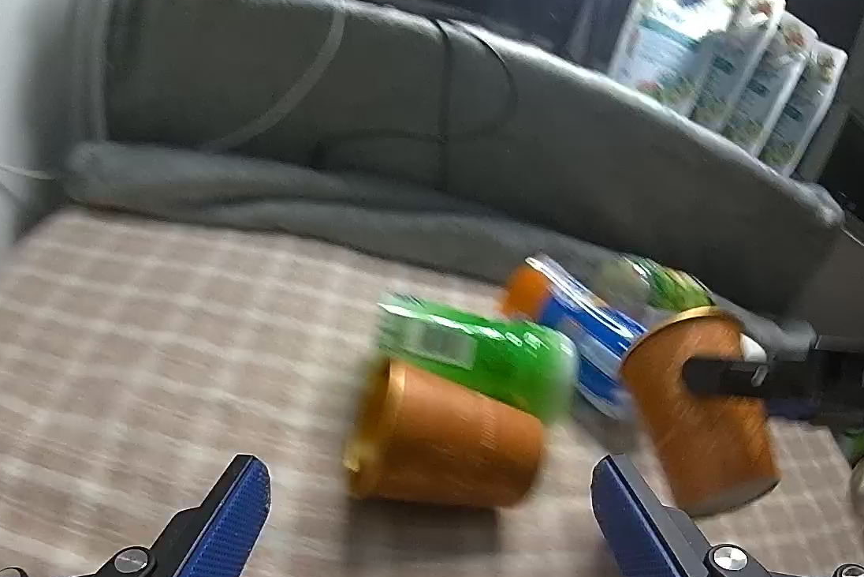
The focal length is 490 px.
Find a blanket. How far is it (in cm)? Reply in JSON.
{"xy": [87, 398], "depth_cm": 21.5}
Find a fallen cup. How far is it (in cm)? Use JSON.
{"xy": [450, 436], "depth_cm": 20.7}
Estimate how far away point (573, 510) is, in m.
0.261
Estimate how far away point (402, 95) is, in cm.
36.7
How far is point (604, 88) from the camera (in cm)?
36.9
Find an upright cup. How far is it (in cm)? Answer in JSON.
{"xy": [702, 413], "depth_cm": 18.8}
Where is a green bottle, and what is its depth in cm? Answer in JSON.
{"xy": [482, 353], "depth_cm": 26.2}
